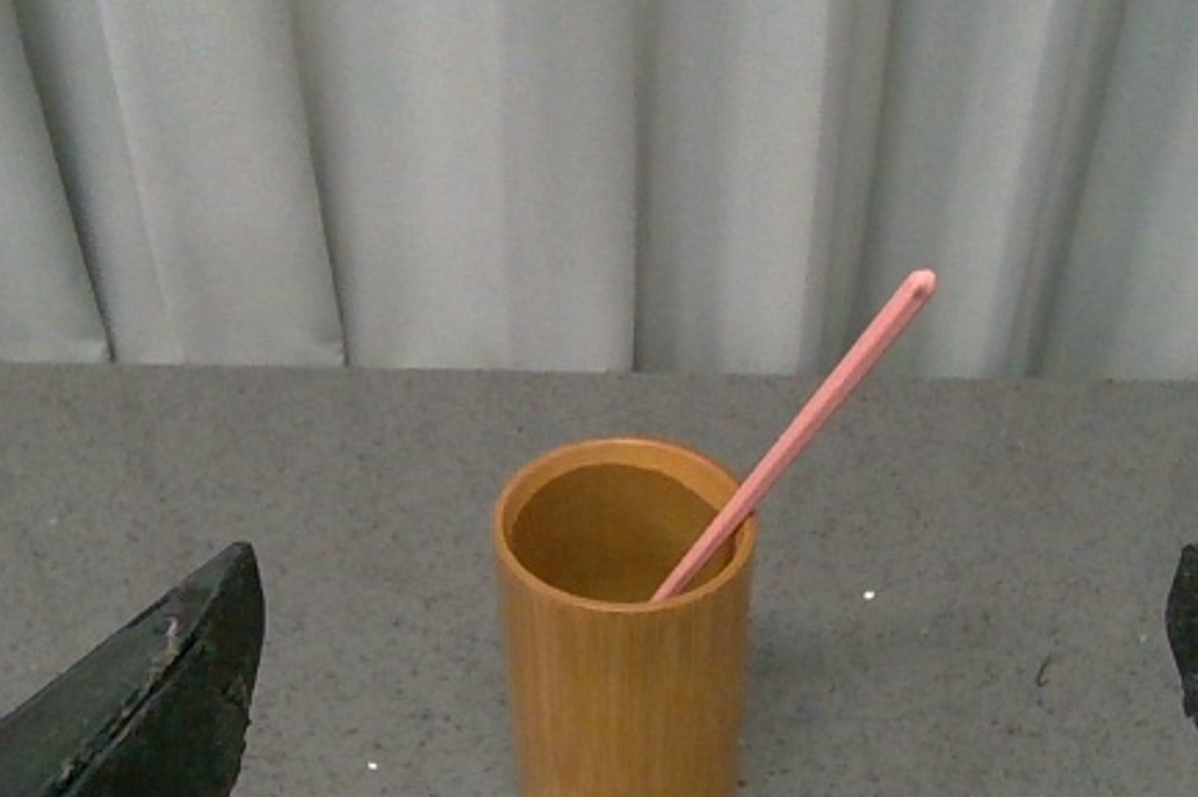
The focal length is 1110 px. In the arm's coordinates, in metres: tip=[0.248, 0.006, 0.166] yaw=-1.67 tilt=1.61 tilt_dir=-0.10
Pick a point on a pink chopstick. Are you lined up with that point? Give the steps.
Pink chopstick: pixel (800, 433)
Going straight down, the gripper lands: below the image
Offset right in the image ≈ 0.045 m
Offset up in the image ≈ 0.192 m
Image right, in the arm's axes = (cos(yaw), sin(yaw)) = (cos(-1.67), sin(-1.67)) = (-0.099, -0.995)
Image up, in the arm's axes = (-sin(yaw), cos(yaw)) = (0.995, -0.099)
Move = offset right × image right + offset up × image up = 0.045 × (-0.099, -0.995) + 0.192 × (0.995, -0.099) = (0.187, -0.064) m
Target = tip + move = (0.248, 0.006) + (0.187, -0.064) = (0.435, -0.058) m
Length of the move = √(0.187² + (-0.064)²) = 0.198 m
Lined up (within 0.02 m)? 0.198 ≥ 0.02, so no
